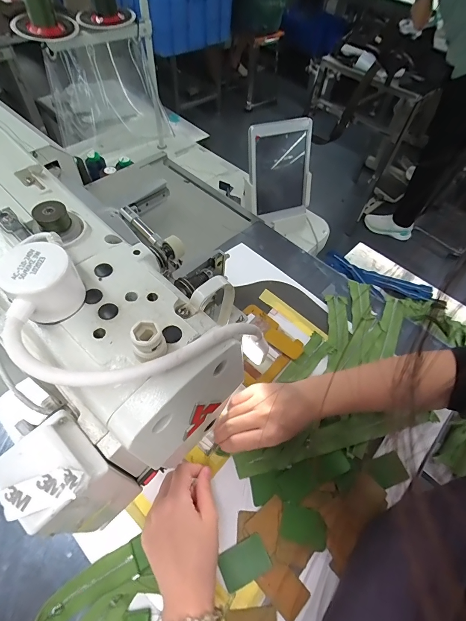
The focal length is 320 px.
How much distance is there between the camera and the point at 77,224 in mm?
251

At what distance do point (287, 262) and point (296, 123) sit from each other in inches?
12.81

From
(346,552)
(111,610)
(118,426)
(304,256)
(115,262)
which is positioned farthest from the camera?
(304,256)

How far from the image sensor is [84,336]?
0.653 ft

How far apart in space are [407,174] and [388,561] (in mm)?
2364

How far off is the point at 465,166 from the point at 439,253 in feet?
1.529

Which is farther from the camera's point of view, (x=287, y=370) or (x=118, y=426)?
(x=287, y=370)

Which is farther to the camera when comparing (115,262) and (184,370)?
(115,262)

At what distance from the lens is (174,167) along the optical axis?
776 millimetres

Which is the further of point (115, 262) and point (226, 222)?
point (226, 222)

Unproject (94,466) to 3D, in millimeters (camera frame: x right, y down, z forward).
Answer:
(-75, 85, 175)

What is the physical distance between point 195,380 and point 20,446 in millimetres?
99

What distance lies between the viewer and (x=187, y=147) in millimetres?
1040

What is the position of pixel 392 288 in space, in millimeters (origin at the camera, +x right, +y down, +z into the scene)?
(460, -64, 931)

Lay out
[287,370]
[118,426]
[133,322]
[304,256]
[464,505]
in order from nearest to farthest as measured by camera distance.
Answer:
[118,426]
[133,322]
[464,505]
[287,370]
[304,256]

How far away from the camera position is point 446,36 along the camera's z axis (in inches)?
63.10

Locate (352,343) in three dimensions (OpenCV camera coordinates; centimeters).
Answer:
(18.7, 5.1, 50.6)

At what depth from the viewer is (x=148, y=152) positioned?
1.010m

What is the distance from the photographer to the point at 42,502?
0.159 metres

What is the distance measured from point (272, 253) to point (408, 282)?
0.553 meters

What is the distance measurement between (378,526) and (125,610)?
0.270m

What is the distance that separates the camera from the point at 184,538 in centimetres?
29.5

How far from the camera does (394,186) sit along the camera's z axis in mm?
2005
